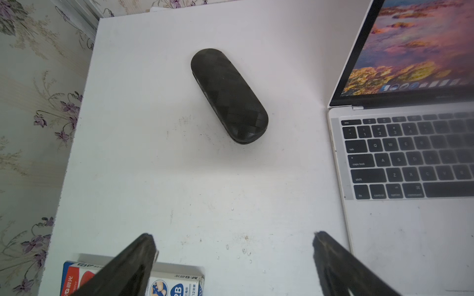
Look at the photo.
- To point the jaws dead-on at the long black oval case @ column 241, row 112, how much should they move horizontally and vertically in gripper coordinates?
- The alignment correction needed for the long black oval case @ column 241, row 112 in the gripper frame is 0.009 m right and 0.024 m up.
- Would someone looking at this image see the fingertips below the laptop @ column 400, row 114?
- Yes.
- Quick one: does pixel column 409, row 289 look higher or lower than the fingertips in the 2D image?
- In the 2D image, pixel column 409, row 289 appears lower than the fingertips.
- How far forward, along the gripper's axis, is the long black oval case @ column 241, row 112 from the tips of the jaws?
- The approach depth from the fingertips to the long black oval case @ column 241, row 112 is about 0.158 m.
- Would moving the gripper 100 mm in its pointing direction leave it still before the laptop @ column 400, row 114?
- yes
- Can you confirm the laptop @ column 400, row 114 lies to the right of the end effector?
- yes
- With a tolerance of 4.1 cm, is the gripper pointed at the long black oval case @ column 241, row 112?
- yes
